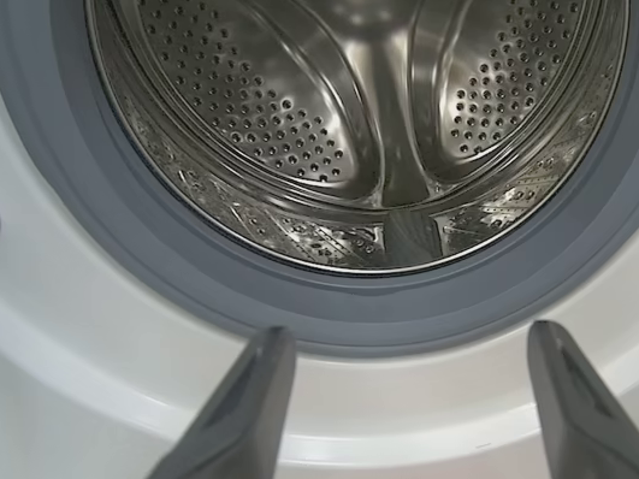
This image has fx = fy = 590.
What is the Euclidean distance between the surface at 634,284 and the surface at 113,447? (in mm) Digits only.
345
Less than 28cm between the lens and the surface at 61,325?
No.
